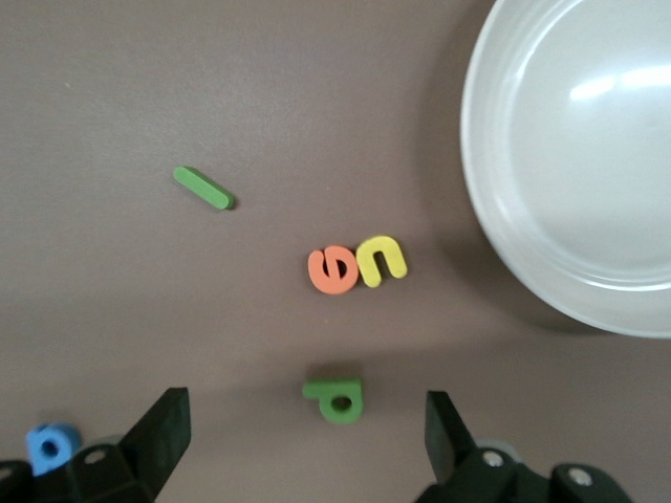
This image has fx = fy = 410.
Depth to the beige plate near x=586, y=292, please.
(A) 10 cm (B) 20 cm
B
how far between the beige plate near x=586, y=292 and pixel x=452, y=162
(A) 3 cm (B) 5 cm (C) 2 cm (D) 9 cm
D
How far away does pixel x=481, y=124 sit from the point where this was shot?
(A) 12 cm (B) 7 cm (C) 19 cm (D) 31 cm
C
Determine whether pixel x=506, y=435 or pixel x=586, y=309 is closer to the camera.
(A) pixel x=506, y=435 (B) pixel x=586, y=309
B
